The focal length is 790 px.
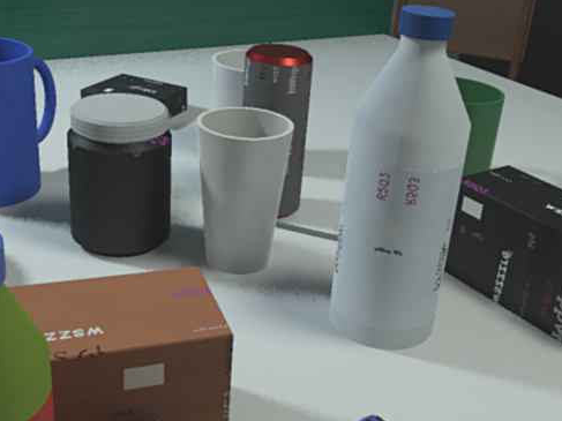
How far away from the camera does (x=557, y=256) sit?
19.74 inches

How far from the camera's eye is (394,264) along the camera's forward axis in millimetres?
466

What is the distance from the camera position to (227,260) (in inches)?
21.99

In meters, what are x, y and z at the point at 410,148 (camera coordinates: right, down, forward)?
(0.072, -0.035, 0.435)

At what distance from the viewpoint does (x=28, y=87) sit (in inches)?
24.31

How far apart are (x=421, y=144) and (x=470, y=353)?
0.148 metres

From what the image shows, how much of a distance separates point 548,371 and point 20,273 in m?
0.354

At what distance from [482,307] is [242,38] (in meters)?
0.721

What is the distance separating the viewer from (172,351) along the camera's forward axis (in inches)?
14.31

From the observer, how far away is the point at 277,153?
0.525 metres

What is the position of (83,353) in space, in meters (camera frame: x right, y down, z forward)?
(-0.087, 0.063, 0.350)

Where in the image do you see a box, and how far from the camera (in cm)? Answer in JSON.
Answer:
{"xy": [548, 255], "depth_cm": 50.7}

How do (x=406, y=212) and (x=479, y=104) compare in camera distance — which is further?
(x=479, y=104)

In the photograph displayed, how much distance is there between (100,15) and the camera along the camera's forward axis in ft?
3.375

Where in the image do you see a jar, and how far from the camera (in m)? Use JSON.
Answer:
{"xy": [119, 174], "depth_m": 0.539}

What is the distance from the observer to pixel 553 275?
50.7cm

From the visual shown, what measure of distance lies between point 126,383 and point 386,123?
19.6 centimetres
